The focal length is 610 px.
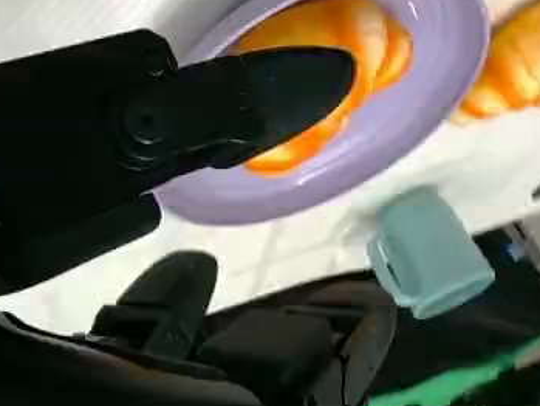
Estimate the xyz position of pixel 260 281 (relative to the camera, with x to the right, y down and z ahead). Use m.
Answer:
(-0.009, 0.074, 0.563)

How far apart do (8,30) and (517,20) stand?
10.71 inches

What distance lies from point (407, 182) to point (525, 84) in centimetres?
16.1

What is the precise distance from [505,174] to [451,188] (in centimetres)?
6.8

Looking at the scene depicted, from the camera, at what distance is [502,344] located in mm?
1048

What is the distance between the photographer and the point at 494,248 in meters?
1.18

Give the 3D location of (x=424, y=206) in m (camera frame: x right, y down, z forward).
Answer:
(0.133, 0.004, 0.521)

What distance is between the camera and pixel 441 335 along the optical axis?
102.0 cm

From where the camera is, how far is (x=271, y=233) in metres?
0.48

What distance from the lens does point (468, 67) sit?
341 mm

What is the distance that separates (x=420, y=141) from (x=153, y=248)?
0.622 feet

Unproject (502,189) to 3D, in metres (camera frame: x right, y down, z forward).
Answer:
(0.240, -0.013, 0.627)

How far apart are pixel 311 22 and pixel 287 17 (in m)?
0.01

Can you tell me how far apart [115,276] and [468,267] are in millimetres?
279

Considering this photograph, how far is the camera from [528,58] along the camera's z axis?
1.147 feet

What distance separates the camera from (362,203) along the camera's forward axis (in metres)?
0.51

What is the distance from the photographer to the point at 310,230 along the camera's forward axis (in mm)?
509

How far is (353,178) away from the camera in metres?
0.40
